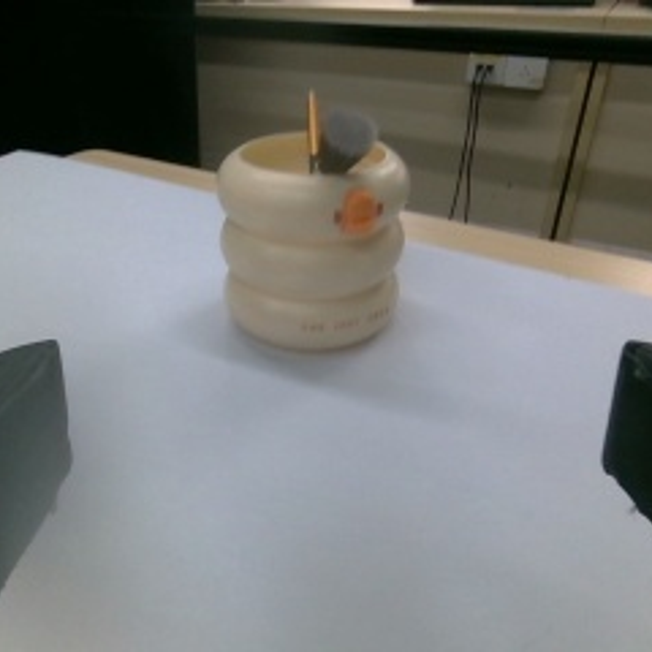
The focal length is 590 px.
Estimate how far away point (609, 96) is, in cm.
130.3
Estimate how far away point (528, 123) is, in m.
1.400
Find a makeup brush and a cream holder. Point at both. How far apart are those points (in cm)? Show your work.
Makeup brush: at (346, 126), depth ≈ 26.5 cm
Cream holder: at (311, 232), depth ≈ 28.4 cm
Offset in the image plane ≈ 4.7 cm
Depth offset = 28.4 − 26.5 = 1.9 cm
Distance = √(offset in the image plane² + depth offset²) = √(4.7² + 1.9²) = 5.1 cm
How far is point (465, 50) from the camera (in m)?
1.038
